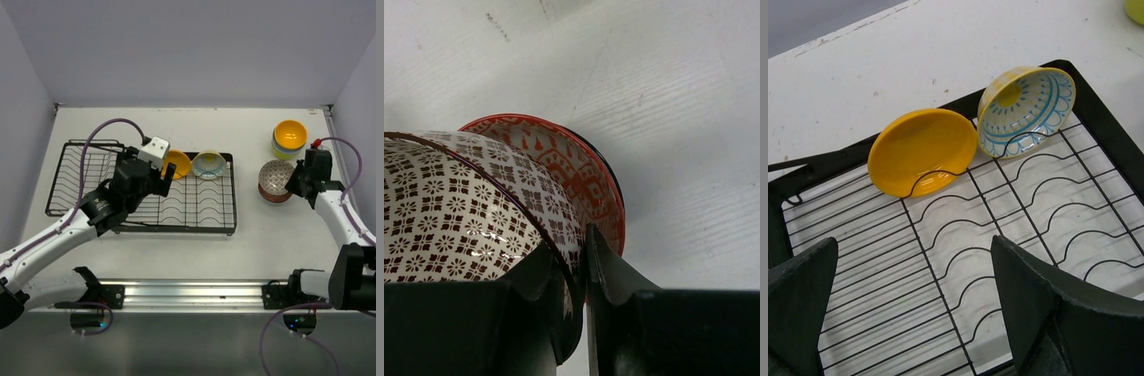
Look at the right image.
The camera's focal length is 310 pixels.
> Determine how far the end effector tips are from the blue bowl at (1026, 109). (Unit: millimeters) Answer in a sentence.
Right now, the blue bowl at (1026, 109) is 300 millimeters from the gripper tips.
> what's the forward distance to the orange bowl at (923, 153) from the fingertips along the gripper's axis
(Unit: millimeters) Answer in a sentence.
The forward offset of the orange bowl at (923, 153) from the gripper's fingertips along the gripper's axis is 189 millimeters.
